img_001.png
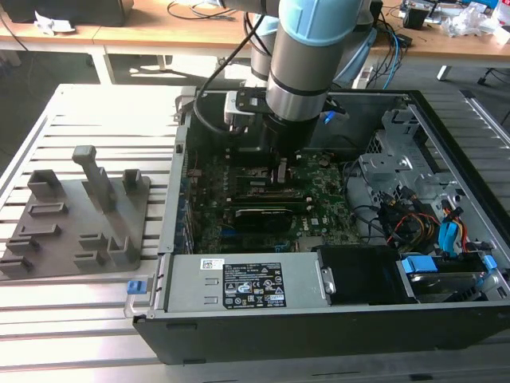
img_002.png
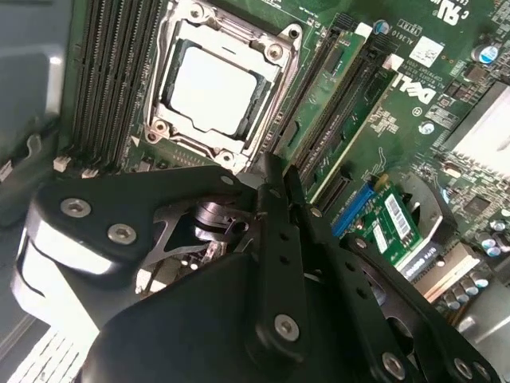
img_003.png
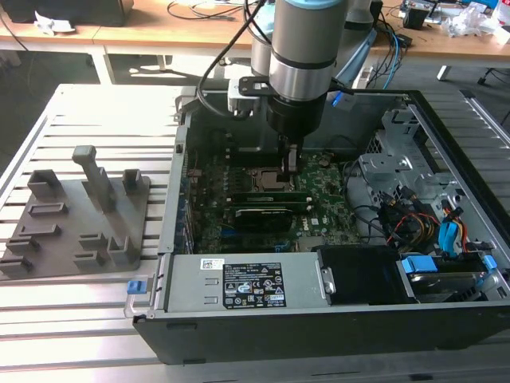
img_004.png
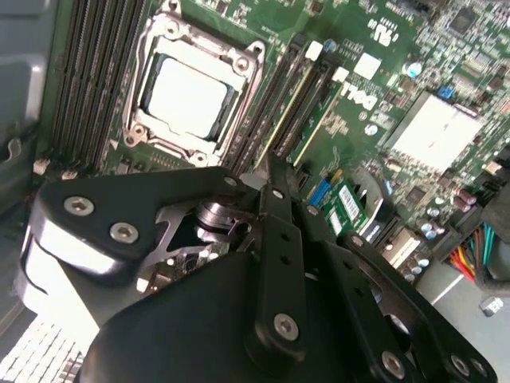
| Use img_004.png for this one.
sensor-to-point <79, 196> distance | 77 mm |
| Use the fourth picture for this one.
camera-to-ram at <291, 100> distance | 208 mm |
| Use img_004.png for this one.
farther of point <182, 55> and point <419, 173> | point <419, 173> |
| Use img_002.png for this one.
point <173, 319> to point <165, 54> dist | 158 mm |
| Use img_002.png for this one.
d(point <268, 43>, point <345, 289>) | 135 mm |
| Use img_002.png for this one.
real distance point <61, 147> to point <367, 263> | 217 mm |
